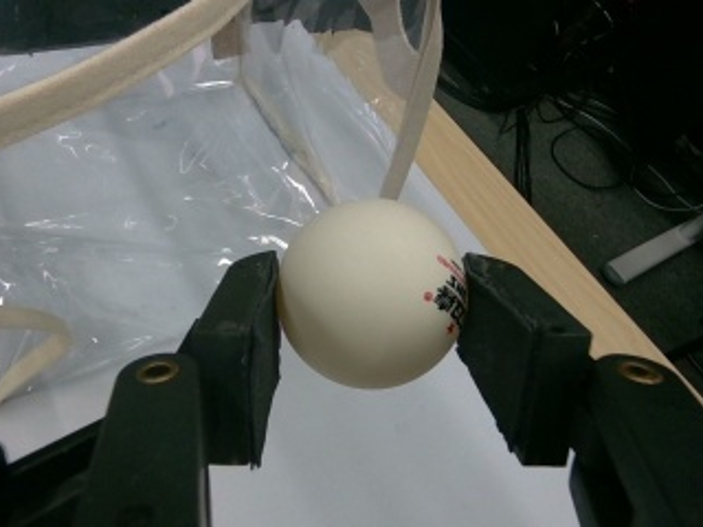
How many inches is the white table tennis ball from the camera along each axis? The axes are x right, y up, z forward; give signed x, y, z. (0.3, -0.2, 3.2)
